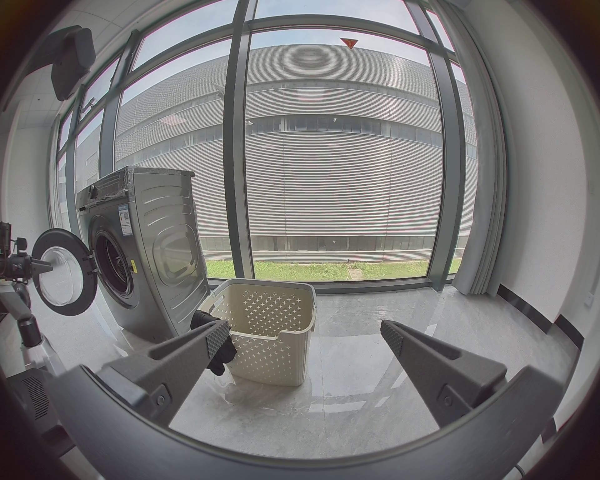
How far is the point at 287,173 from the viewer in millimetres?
950

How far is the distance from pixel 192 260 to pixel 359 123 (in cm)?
123.9

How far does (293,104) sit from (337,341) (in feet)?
4.428

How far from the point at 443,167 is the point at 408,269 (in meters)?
0.822

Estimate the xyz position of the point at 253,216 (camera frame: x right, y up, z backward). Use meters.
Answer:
(-0.307, 0.155, -1.032)

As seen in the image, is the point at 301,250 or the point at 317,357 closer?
the point at 317,357

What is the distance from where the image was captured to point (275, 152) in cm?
90.8

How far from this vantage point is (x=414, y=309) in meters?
0.887

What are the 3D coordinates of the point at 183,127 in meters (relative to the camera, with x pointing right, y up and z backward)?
(-0.829, 0.799, -0.848)

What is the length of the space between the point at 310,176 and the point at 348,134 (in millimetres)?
354

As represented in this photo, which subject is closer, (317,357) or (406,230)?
(317,357)

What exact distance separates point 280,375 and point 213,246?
0.956 meters

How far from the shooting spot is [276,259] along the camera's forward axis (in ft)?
3.688

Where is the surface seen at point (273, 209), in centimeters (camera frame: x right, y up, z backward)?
(-17.2, 19.6, -101.7)

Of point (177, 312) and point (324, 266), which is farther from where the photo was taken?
point (324, 266)

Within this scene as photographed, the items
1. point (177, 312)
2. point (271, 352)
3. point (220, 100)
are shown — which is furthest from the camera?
point (220, 100)

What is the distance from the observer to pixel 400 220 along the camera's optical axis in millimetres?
1020

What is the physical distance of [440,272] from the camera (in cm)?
100.6

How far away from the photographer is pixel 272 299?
2.169 feet

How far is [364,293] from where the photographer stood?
111.8 centimetres

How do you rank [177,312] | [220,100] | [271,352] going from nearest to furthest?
[271,352], [177,312], [220,100]

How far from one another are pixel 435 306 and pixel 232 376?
1272 mm

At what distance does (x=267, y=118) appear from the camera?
33.21 inches
